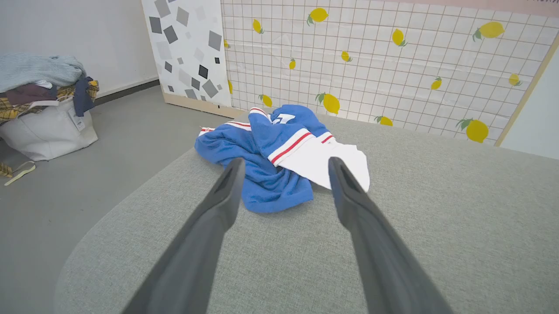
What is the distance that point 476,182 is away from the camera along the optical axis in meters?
0.300

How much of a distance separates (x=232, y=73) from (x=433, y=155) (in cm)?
101.7

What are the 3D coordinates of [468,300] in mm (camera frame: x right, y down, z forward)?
(171, 138, 178)

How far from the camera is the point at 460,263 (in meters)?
0.203

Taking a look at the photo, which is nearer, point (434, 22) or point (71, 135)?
point (434, 22)

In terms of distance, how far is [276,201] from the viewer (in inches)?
10.07

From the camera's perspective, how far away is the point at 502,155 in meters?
0.368

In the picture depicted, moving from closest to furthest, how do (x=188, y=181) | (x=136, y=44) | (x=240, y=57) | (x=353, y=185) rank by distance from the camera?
(x=353, y=185), (x=188, y=181), (x=240, y=57), (x=136, y=44)

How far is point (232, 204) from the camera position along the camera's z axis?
0.087 meters

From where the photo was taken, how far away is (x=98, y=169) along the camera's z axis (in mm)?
908

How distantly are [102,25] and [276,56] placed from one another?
48.86 inches

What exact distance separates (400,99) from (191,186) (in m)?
0.888

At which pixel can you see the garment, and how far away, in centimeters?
(280, 152), 28.6 centimeters

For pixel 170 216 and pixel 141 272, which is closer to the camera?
pixel 141 272

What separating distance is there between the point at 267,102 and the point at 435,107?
75.8 centimetres

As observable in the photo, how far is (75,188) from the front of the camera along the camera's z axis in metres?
0.807

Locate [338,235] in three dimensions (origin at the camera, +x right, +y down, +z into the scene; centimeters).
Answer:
(6.7, 9.7, 23.3)

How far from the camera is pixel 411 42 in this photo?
2.517ft
